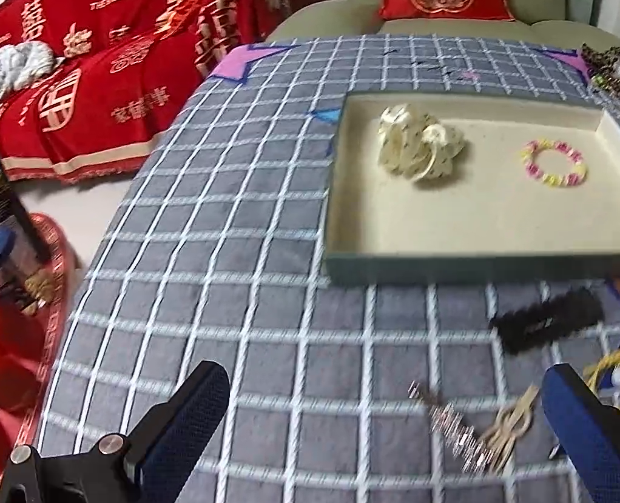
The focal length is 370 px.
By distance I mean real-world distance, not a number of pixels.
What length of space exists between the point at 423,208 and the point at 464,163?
7.0cm

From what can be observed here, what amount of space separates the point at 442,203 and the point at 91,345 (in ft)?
0.982

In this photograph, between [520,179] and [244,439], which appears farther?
[520,179]

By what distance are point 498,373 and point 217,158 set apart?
322mm

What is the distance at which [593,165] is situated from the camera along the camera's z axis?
28.4cm

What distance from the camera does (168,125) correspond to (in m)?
1.150

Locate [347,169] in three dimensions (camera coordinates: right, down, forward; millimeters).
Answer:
(30, -70, 311)

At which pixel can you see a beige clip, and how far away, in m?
(513, 428), 0.167 m

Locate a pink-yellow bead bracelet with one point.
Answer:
(554,162)

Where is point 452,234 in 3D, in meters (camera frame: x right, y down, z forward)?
(0.103, -0.012, 0.257)

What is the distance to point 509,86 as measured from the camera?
0.397 m

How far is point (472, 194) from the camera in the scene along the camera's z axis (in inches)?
10.99

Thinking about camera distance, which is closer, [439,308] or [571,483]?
[571,483]

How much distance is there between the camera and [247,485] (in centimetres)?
17.8

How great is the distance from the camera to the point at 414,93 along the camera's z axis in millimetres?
342

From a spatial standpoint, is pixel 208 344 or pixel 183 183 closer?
pixel 208 344

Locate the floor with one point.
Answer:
[111, 205]

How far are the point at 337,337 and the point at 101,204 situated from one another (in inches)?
55.98

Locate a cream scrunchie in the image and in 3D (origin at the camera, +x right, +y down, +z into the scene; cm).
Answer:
[419,140], at (8.5, -8.9, 27.9)

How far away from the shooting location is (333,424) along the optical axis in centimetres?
19.3

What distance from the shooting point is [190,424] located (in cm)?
8.6

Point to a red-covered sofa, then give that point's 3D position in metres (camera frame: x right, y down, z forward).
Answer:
(125, 43), at (-0.764, -0.791, 1.175)

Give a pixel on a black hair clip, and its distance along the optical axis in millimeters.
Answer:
[549, 322], 197 millimeters
